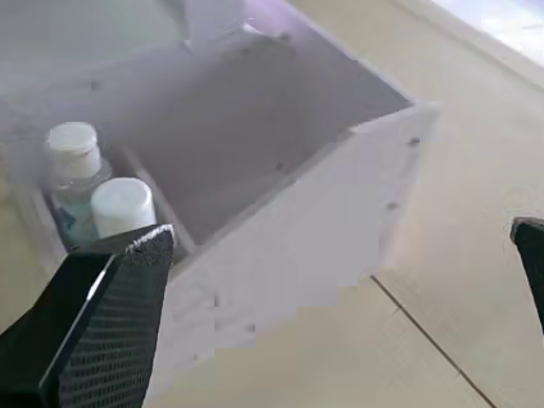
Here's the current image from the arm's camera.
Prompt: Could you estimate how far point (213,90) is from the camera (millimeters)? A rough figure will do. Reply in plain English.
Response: Maybe 311 millimeters.

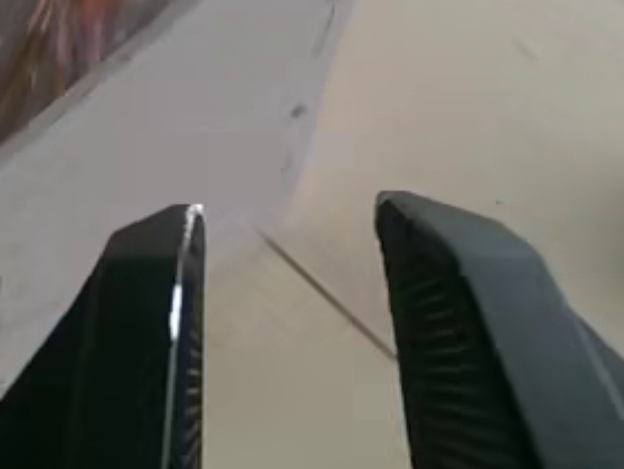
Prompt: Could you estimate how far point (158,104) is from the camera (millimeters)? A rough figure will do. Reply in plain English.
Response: Maybe 234 millimeters.

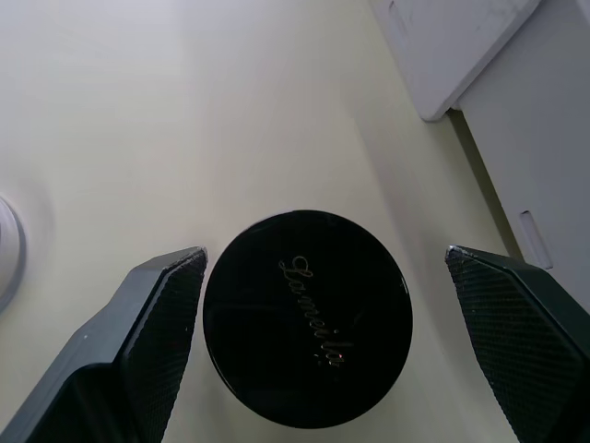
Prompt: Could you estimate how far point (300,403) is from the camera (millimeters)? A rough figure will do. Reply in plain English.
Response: Maybe 75 millimeters.

